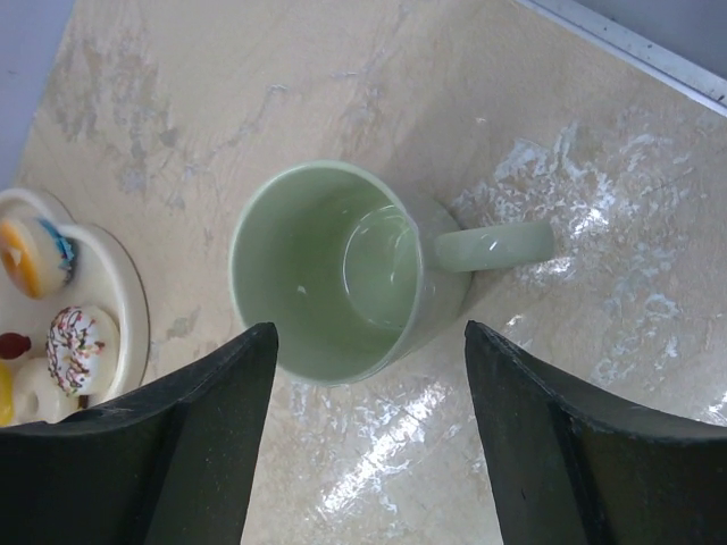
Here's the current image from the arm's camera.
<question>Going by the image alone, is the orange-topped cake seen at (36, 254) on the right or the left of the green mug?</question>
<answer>left</answer>
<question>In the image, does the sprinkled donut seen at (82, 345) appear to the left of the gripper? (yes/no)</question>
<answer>yes</answer>
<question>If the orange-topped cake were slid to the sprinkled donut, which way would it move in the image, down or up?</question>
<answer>down</answer>
